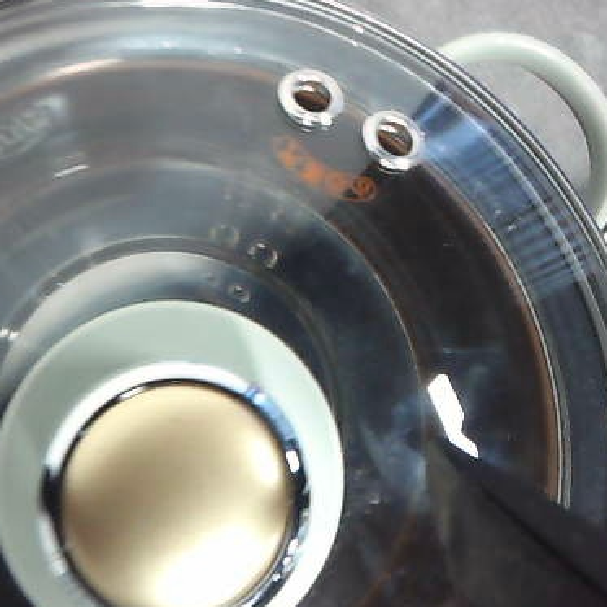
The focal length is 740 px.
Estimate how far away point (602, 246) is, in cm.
19.6
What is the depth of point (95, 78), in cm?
20.4
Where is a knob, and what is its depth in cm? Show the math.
Location: (174, 495)
Endpoints: (90, 588), (261, 416)
Apparent size = sqrt((261 - 90)^2 + (588 - 416)^2) = 243 px
Physical size: about 4.0 cm
Depth = focal length * physical size / apparent size = 740 * 4.0 / 243 = 12.2 cm
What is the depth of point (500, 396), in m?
0.23
